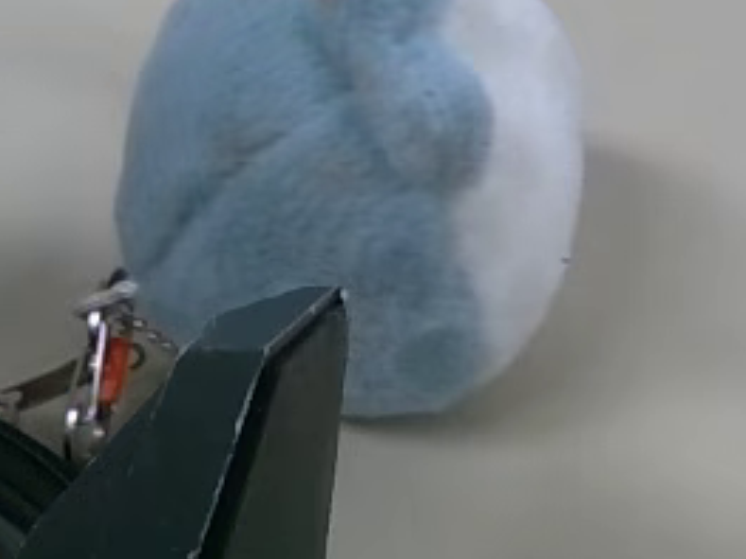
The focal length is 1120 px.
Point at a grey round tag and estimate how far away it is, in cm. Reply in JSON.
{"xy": [350, 163], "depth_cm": 14.1}
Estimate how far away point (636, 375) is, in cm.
18.7
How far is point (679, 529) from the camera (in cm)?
16.2
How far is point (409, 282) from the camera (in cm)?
14.8
